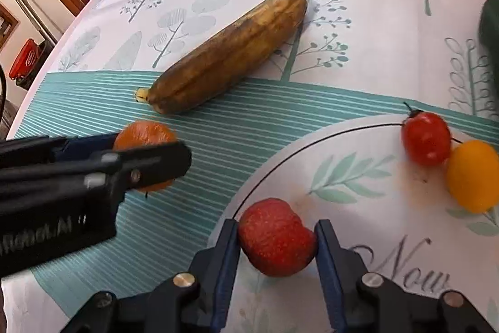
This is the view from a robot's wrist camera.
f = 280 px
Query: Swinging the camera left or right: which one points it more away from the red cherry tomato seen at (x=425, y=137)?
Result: left
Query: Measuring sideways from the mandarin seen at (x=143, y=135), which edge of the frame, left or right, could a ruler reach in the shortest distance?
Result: left
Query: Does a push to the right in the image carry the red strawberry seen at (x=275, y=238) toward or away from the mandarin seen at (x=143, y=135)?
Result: away from
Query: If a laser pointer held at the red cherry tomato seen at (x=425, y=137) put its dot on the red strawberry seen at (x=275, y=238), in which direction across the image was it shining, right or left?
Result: left
